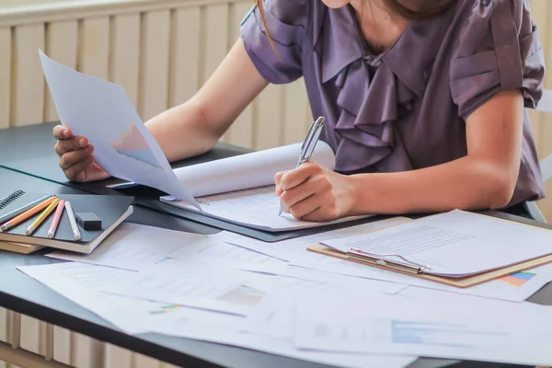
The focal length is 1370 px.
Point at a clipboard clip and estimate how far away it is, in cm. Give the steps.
Location: (385, 260)
Opposite edges: (347, 252), (427, 268)
Apparent span = √((427 − 347)² + (268 − 252)²) = 82 px
Actual span ≈ 9.3 cm
Depth = focal length × actual span ÷ apparent span = 1370 × 9.3 ÷ 82 = 155.4 cm
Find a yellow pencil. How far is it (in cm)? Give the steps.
Location: (41, 217)
Opposite edges: (26, 234), (59, 199)
Apparent span = √((59 − 26)² + (234 − 199)²) = 48 px
Actual span ≈ 5.7 cm
Depth = focal length × actual span ÷ apparent span = 1370 × 5.7 ÷ 48 = 162.7 cm
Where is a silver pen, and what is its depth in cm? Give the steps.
Location: (309, 144)
Opposite edges: (278, 214), (321, 117)
Apparent span = √((321 − 278)² + (214 − 117)²) = 106 px
Actual span ≈ 13.9 cm
Depth = focal length × actual span ÷ apparent span = 1370 × 13.9 ÷ 106 = 179.7 cm
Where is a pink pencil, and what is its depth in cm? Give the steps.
Location: (56, 219)
Opposite edges: (49, 237), (63, 201)
Apparent span = √((63 − 49)² + (237 − 201)²) = 39 px
Actual span ≈ 4.7 cm
Depth = focal length × actual span ÷ apparent span = 1370 × 4.7 ÷ 39 = 165.1 cm
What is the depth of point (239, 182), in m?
1.87
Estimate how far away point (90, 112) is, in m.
1.81
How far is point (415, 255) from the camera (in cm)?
159.2
